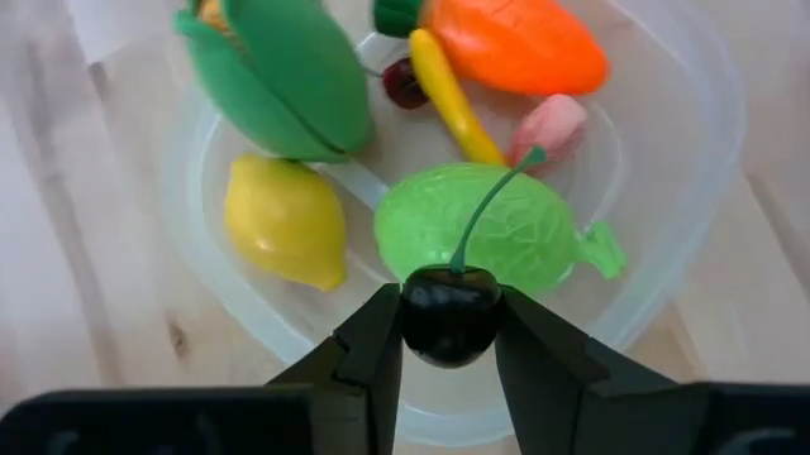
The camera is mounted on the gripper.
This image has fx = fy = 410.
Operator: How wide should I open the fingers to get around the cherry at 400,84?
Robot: 0.015 meters
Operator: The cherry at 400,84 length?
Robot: 0.021 meters
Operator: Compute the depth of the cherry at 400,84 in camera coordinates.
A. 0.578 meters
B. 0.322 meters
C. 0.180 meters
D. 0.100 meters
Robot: C
